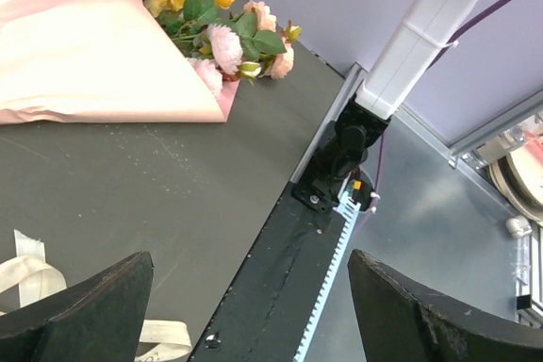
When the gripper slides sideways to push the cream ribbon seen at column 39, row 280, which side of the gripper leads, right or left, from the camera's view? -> left
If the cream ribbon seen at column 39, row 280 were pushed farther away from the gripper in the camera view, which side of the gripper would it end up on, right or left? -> left
